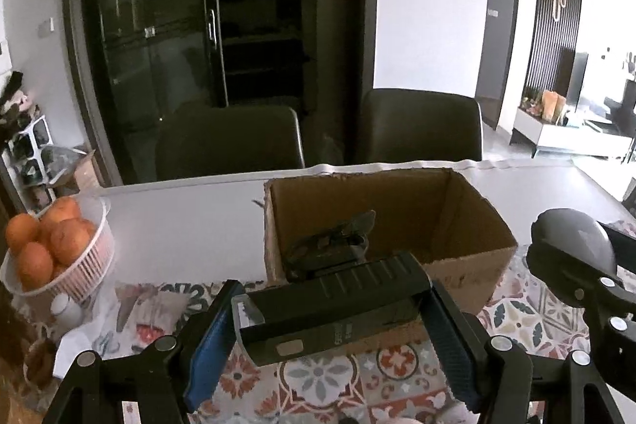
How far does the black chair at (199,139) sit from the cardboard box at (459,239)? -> Around 578 millimetres.
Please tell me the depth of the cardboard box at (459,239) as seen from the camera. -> Estimated at 349 millimetres.
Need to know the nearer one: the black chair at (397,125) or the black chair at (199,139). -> The closer one is the black chair at (199,139).
